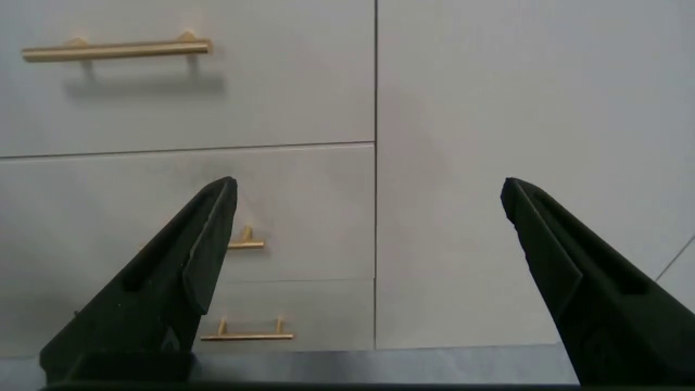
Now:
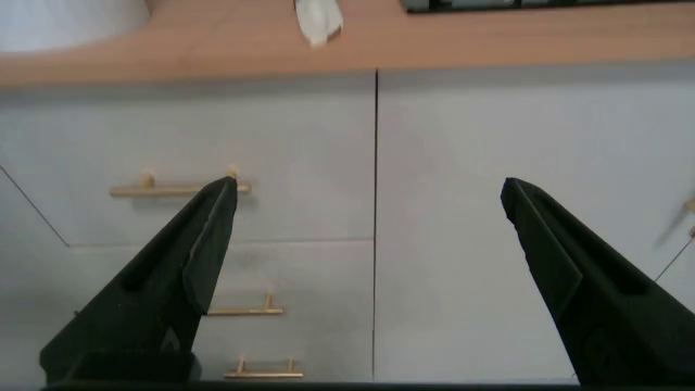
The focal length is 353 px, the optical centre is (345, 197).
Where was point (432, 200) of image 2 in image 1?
[452, 68]
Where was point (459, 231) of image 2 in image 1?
[485, 124]
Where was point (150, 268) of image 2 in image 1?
on the gripper
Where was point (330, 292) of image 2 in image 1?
[322, 219]
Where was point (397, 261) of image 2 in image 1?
[405, 171]
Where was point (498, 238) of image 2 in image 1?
[533, 136]
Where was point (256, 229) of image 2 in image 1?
[225, 118]
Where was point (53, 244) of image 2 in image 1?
out of view
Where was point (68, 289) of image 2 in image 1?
[3, 217]
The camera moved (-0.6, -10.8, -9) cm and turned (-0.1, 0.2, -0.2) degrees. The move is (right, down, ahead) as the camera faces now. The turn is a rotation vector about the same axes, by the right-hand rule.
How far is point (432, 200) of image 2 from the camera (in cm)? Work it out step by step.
Match in image 1: (452, 68)
Lens distortion: small
With the camera's turn undone = (452, 68) rotated by (0.1, -0.2, 0.2) degrees = (451, 68)
Shift in y = 68 - 200 = -132 px
Pixels from centre = 68 - 197 = -129 px
Depth = (focal length * move down - pixels from centre * move ahead) / shift = (353 * (-10.8) - (-129) * (-9)) / (-132) = (-3812.4 - 1161) / (-132) = -4973.4 / (-132) = 37.7 cm
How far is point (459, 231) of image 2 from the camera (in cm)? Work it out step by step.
Match in image 1: (485, 124)
Lens distortion: small
With the camera's turn undone = (485, 124) rotated by (0.1, -0.2, 0.2) degrees = (484, 124)
Shift in y = 124 - 231 = -107 px
Pixels from centre = 124 - 197 = -73 px
Depth = (focal length * move down - pixels from centre * move ahead) / shift = (353 * (-10.8) - (-73) * (-9)) / (-107) = (-3812.4 - 657) / (-107) = -4469.4 / (-107) = 41.8 cm
